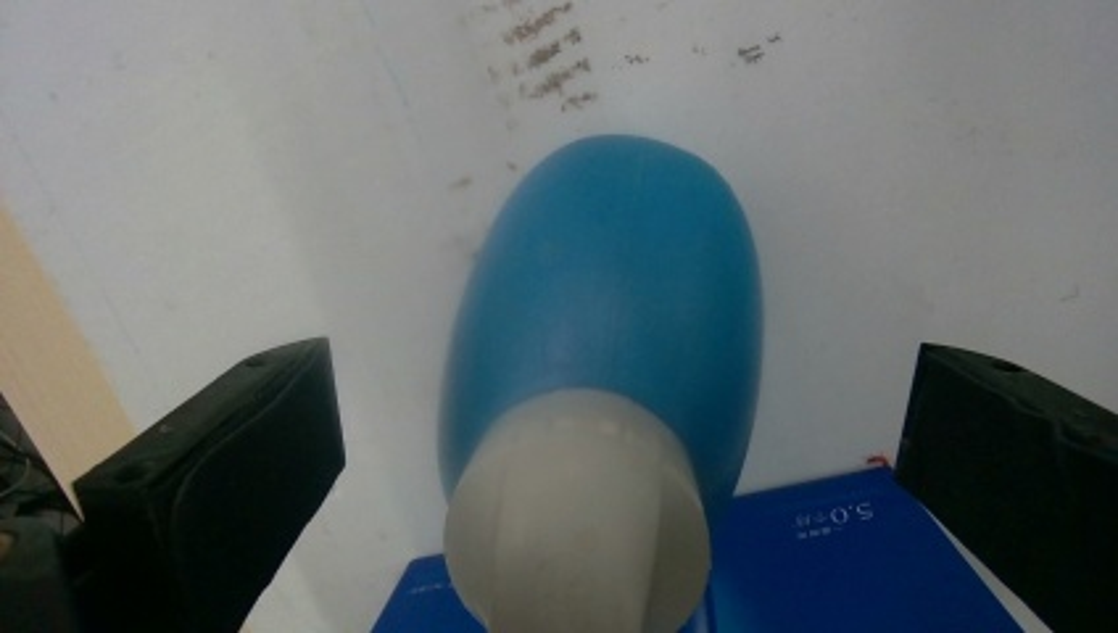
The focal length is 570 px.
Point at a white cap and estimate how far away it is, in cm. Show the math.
Pixel: (576, 520)
Edges: (449, 511), (702, 511)
Apparent size = 702 - 449 = 253 px
Physical size ≈ 3.1 cm
Depth = focal length * physical size / apparent size = 570 * 3.1 / 253 = 7.0 cm
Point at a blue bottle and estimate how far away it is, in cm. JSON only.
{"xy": [602, 365], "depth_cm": 7.8}
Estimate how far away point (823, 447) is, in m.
0.263
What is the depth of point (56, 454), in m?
0.316
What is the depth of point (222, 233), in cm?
26.2
